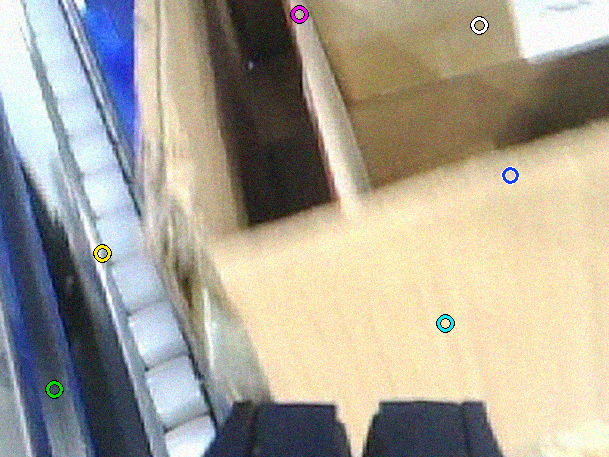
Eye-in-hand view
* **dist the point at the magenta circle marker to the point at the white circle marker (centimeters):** 8.8
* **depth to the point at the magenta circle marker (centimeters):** 39.2
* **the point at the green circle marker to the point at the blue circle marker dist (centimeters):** 29.8
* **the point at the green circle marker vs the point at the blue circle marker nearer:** point at the blue circle marker
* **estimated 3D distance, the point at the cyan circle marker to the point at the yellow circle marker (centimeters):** 30.4
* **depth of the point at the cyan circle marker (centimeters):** 27.2
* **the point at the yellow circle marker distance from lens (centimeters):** 53.8
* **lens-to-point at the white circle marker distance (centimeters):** 43.0
